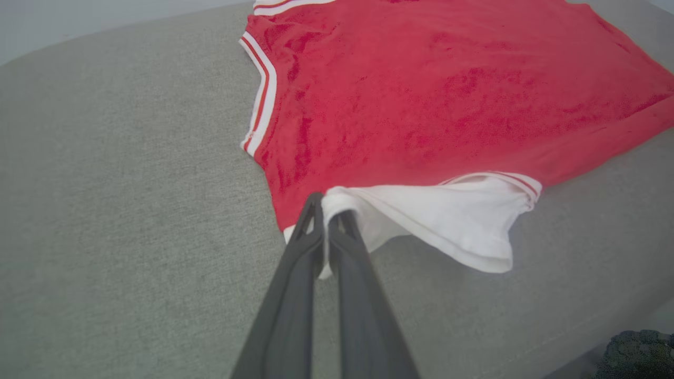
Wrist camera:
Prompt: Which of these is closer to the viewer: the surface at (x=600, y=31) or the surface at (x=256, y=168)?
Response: the surface at (x=256, y=168)

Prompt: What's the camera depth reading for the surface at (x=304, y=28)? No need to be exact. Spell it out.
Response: twenty-seven centimetres

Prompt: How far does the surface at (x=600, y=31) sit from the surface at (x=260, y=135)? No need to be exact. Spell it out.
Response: forty-four centimetres

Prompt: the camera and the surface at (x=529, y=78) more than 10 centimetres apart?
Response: yes

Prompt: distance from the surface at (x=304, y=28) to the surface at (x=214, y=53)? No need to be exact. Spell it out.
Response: ten centimetres

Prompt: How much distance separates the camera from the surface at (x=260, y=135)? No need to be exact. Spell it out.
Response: twenty-one centimetres

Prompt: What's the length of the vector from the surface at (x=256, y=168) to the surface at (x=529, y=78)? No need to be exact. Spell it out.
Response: twenty-eight centimetres

